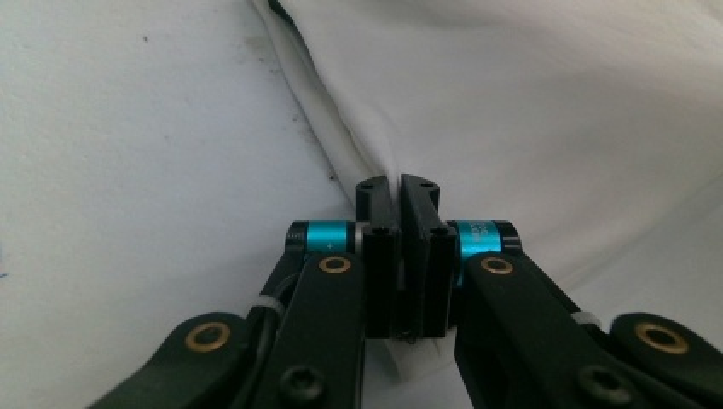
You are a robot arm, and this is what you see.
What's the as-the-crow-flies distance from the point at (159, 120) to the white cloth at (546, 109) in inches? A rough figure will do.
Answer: 6 inches
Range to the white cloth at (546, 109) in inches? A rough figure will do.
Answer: 6 inches
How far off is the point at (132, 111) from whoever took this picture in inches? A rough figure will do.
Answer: 5 inches
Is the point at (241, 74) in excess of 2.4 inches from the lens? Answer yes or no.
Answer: yes
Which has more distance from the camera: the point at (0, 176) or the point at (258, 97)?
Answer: the point at (258, 97)
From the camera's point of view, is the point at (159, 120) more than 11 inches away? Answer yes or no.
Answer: no
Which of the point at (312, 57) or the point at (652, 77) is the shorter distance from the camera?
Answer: the point at (312, 57)
